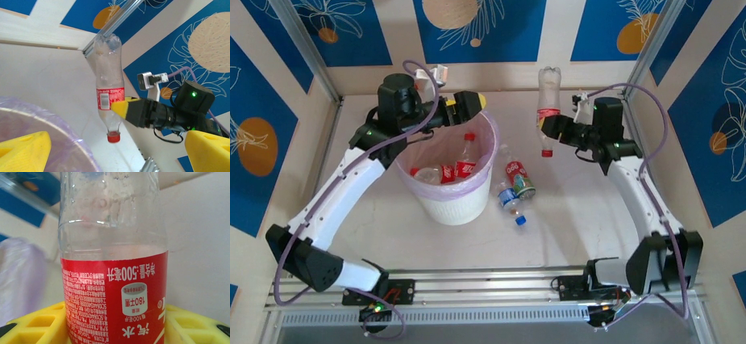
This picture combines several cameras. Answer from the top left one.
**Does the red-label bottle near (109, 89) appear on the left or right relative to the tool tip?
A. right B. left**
B. left

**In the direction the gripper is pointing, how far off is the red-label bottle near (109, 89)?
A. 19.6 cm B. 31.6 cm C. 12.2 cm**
A. 19.6 cm

